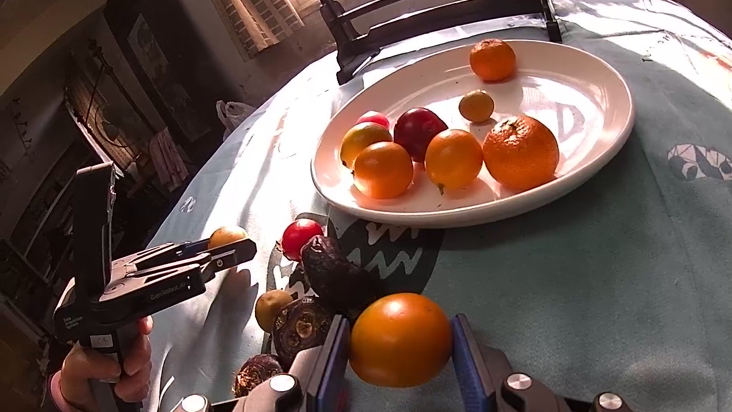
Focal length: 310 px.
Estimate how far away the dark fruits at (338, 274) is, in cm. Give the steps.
Actual span ≈ 2.5 cm
Edges: (318, 297), (350, 262)
Apparent span = √((350 − 318)² + (297 − 262)²) = 47 px
Distance = focal length × actual span ÷ apparent span = 310 × 2.5 ÷ 47 = 16.5 cm
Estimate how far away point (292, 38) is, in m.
1.09
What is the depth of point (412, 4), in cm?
86.4
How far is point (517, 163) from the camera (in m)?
0.15
